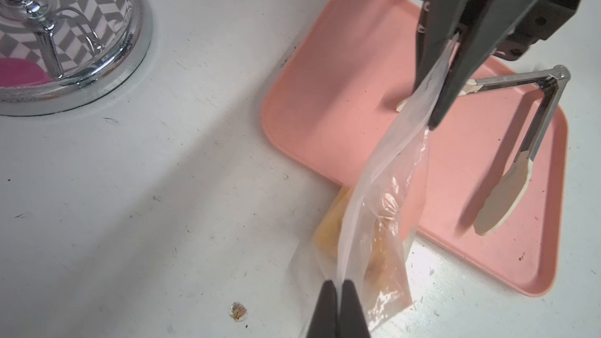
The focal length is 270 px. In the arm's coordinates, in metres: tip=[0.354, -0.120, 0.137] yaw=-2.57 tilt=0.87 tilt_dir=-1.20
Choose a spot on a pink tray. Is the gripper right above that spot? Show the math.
Pink tray: at (327, 113)
Spot straight below the gripper: (286, 263)
Gap right in the picture ≈ 0.033 m
Gap up in the picture ≈ 0.119 m
Picture right, in the arm's axes = (cos(yaw), sin(yaw)) = (cos(-2.57), sin(-2.57)) = (-0.841, -0.541)
Picture up, in the arm's axes = (-sin(yaw), cos(yaw)) = (0.541, -0.841)
Move = gap right × picture right + gap up × picture up = 0.033 × (-0.841, -0.541) + 0.119 × (0.541, -0.841) = (0.037, -0.118) m
New position = tip + move = (0.354, -0.120) + (0.037, -0.118) = (0.391, -0.238) m
Length of the move = √(0.037² + (-0.118)²) = 0.124 m
Lined up (within 0.02 m)? 0.124 ≥ 0.02, so no
